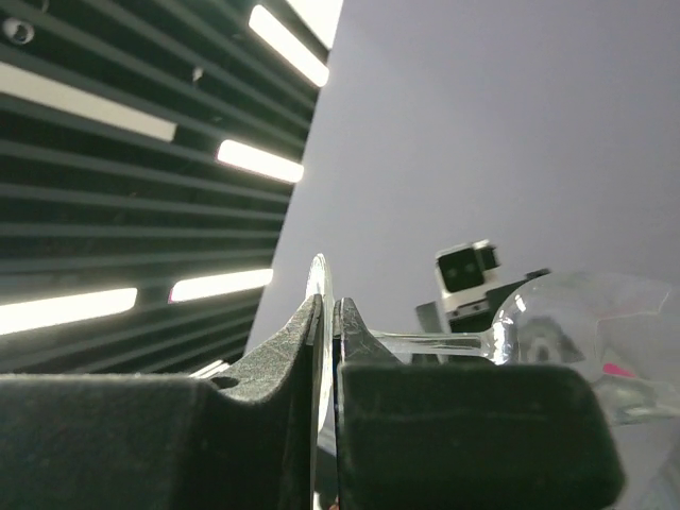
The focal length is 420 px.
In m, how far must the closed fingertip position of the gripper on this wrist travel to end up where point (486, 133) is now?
0.722

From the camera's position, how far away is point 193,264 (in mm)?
2414

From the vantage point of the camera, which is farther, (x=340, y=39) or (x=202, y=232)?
(x=202, y=232)

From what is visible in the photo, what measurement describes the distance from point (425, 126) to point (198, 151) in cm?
157.3

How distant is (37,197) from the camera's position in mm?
1557

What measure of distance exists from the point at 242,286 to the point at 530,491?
9.654 feet

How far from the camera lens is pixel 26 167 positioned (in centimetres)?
150.3

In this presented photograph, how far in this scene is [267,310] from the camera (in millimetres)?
988

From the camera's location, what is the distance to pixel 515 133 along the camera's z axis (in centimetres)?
76.0

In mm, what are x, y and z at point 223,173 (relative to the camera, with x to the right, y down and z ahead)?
(-694, -437, 2330)

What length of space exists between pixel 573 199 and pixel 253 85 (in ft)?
6.259

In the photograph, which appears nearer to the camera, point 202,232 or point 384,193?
point 384,193

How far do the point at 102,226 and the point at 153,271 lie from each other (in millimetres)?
408

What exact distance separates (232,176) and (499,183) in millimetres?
1904

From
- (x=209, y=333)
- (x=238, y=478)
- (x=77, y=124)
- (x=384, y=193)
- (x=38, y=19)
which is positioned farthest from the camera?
(x=209, y=333)

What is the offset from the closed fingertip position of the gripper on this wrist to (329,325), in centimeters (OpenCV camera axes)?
(-0.2, 0.3, -3.5)

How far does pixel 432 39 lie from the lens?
0.797 m

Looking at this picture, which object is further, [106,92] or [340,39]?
[106,92]

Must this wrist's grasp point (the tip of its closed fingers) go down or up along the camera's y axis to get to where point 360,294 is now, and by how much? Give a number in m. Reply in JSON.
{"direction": "down", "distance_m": 0.075}

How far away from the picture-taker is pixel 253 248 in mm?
2842

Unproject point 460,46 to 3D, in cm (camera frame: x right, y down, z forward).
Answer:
(21.2, -38.7, 78.0)

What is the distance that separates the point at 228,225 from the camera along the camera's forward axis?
8.369 ft

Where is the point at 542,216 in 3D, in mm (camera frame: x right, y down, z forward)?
(354, -65, 756)

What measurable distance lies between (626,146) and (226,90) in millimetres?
1864

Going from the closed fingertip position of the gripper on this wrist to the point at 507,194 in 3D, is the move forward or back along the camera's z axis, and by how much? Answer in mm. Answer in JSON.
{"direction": "forward", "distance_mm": 625}

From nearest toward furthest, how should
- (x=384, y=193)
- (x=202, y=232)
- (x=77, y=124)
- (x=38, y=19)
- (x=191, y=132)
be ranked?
(x=384, y=193), (x=38, y=19), (x=77, y=124), (x=191, y=132), (x=202, y=232)

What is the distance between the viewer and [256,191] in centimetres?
262.7
